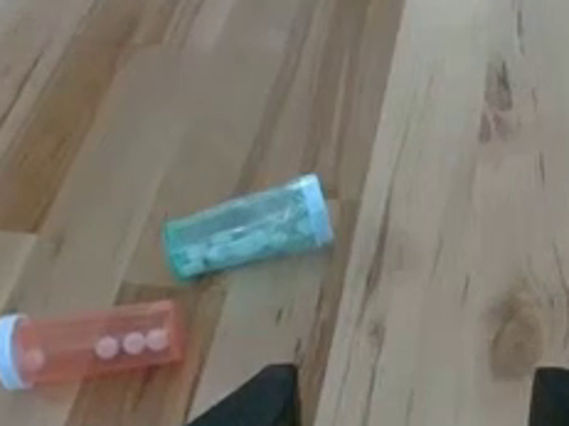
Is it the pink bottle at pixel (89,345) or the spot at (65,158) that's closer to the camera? The pink bottle at pixel (89,345) sits closer.
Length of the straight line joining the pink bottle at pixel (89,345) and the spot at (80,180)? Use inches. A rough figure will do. Just about 4 in.
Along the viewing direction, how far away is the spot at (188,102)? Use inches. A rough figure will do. I'd estimate 15 in.
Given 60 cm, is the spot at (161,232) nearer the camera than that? Yes.
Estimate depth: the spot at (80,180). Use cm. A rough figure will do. It's 36 cm away.
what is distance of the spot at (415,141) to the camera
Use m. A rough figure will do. About 0.34 m.
